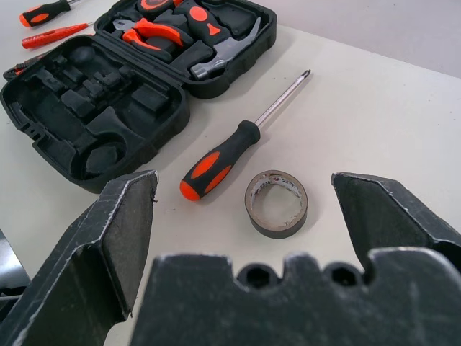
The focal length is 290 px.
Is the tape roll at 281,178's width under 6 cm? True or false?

True.

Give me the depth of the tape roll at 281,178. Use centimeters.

23.6 cm.

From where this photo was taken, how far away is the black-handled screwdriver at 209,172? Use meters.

0.238 m.

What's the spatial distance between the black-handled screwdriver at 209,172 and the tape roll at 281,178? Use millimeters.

59 mm.

